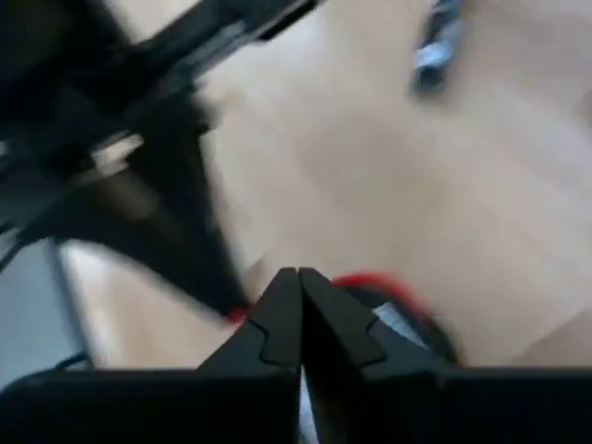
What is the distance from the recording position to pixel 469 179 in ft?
0.574

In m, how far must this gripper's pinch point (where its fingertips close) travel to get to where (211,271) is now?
0.039

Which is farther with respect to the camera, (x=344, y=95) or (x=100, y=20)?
(x=344, y=95)

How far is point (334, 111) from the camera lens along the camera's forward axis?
0.213m

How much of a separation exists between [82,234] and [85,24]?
60mm

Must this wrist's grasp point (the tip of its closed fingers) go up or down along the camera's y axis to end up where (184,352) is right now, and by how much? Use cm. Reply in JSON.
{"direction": "down", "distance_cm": 5.5}

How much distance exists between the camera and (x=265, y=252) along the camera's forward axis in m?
0.211

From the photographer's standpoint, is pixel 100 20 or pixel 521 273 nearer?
pixel 100 20

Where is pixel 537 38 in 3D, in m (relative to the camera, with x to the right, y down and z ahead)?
(0.101, -0.077, 0.176)

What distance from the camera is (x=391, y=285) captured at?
0.584ft

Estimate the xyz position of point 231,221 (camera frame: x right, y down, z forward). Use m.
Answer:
(-0.037, 0.000, 0.226)

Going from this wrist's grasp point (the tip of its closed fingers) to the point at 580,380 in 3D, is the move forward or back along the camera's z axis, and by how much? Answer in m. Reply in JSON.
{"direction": "back", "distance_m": 0.072}

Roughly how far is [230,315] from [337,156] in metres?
0.102

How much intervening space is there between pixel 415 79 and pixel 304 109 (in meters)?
0.063

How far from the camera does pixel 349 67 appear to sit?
0.705 feet

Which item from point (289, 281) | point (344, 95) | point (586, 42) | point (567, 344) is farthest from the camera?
point (344, 95)

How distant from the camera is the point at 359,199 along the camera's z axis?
0.639ft

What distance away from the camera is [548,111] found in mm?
168

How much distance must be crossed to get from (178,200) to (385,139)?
11.2cm

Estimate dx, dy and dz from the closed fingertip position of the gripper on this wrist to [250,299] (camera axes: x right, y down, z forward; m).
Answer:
(-0.018, 0.011, 0.041)

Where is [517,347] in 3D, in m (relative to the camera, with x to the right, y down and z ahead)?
(0.080, 0.046, 0.153)

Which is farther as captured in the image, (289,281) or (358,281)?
(358,281)

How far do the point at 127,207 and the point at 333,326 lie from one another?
0.275ft

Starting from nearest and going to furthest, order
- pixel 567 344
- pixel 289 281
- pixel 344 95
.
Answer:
pixel 289 281 → pixel 567 344 → pixel 344 95

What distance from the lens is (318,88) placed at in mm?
221

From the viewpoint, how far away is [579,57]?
0.168 metres

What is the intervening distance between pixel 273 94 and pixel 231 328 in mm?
135
